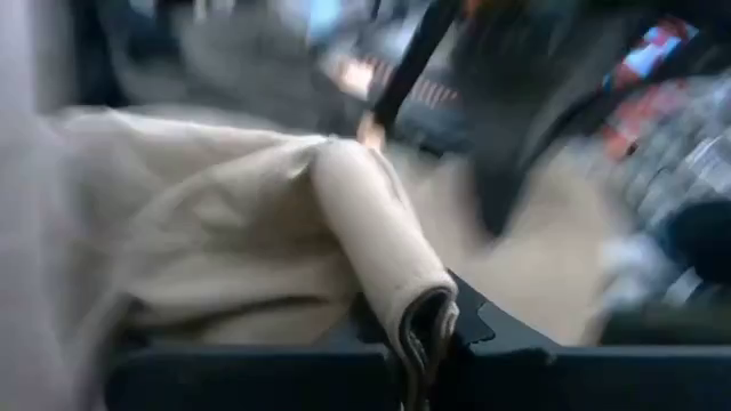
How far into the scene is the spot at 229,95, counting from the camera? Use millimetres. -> About 406 mm from the camera.
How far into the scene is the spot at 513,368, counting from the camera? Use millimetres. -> About 42 mm from the camera.
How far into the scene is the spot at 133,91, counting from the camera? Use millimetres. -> About 385 mm from the camera.
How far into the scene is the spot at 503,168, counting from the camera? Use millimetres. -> About 173 mm from the camera.
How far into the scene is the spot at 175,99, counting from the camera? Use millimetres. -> About 392 mm from the camera.
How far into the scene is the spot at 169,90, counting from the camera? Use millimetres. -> About 395 mm from the camera.
